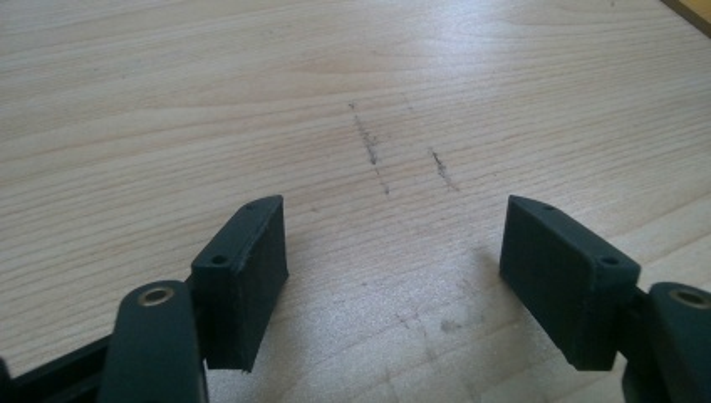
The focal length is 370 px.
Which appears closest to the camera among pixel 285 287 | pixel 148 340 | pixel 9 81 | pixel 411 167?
pixel 148 340

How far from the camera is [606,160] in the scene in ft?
0.41

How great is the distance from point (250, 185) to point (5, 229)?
0.08 m

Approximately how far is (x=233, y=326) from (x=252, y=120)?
9.0 cm

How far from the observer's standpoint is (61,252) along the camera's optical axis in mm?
111

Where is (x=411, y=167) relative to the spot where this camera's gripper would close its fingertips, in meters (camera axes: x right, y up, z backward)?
(0.009, 0.019, -0.012)

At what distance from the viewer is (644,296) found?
6.3 cm

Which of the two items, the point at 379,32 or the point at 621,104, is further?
the point at 379,32

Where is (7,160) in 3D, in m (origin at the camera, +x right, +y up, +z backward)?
(-0.124, 0.015, -0.128)

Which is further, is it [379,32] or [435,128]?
[379,32]

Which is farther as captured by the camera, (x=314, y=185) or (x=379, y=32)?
(x=379, y=32)

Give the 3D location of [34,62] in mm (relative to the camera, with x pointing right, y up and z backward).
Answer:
(-137, 59, -154)

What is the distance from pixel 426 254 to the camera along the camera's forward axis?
110 millimetres

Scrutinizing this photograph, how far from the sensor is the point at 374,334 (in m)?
0.10

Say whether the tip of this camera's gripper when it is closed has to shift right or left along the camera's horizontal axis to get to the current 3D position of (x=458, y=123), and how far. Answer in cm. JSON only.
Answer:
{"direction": "right", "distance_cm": 2.8}

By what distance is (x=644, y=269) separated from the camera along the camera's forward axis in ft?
0.35

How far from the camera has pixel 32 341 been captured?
9.8 centimetres

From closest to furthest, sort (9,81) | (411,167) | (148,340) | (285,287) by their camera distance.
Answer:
(148,340), (285,287), (411,167), (9,81)

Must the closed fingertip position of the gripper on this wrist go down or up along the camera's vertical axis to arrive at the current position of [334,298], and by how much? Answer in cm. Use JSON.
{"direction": "down", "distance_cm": 2.0}

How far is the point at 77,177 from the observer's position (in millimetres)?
125

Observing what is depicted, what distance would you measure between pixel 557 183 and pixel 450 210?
1.52 inches

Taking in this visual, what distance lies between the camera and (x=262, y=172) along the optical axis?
4.92 inches

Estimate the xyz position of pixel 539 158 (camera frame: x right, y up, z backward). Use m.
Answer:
(0.064, 0.015, -0.127)

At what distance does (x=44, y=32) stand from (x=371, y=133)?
0.16 m

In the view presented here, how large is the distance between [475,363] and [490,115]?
0.09m

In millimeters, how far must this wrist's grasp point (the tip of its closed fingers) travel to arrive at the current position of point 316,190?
27

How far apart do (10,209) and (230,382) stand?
96 mm
